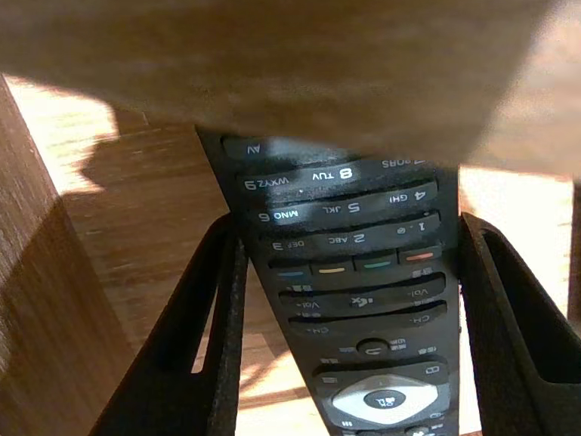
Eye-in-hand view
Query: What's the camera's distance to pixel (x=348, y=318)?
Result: Approximately 12.9 centimeters.
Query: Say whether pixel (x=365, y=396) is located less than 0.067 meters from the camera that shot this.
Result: No.
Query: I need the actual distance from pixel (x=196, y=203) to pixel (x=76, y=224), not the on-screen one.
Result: Close to 3.5 centimeters.
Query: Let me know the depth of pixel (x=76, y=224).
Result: Depth: 14.5 centimeters.
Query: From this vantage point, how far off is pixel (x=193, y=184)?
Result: About 14.3 centimeters from the camera.
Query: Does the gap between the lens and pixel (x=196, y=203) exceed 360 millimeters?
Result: No.
